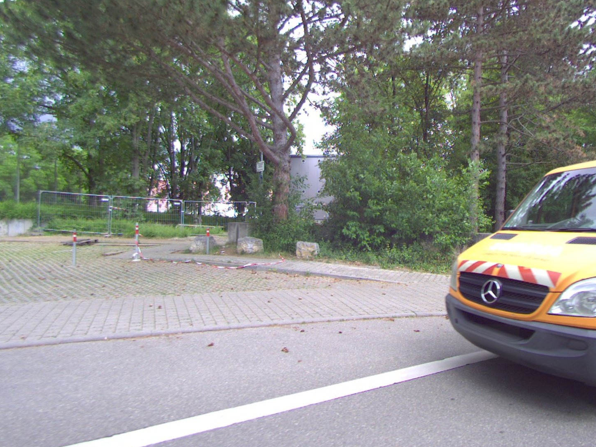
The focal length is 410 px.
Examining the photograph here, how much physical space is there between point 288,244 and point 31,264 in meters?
6.78

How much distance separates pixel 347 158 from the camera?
13429 mm

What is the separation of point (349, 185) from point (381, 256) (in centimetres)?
264

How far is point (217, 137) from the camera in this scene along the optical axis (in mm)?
37937

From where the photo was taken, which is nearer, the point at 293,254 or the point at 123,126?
the point at 293,254

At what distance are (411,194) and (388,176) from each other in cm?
110

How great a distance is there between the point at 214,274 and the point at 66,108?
18.1 meters

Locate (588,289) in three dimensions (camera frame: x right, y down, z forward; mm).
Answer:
(2296, 503, 3038)

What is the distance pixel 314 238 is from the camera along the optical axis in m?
14.0

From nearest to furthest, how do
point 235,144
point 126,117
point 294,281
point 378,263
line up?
point 294,281 → point 378,263 → point 126,117 → point 235,144

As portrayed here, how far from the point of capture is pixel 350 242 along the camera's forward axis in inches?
523

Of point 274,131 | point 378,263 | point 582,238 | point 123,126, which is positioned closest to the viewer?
point 582,238

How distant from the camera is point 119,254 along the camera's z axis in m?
12.6

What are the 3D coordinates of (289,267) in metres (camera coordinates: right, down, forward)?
(-0.21, 1.10, 10.63)

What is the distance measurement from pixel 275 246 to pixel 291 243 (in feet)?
2.35

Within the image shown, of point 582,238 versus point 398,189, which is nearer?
point 582,238

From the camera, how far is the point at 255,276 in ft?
31.3

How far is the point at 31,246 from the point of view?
14.7 m

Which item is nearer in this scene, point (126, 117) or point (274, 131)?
point (274, 131)

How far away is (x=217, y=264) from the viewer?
438 inches

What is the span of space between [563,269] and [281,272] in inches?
296

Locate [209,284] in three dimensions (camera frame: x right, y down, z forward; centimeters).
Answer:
(-181, 119, 859)

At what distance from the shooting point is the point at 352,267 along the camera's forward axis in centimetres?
1054
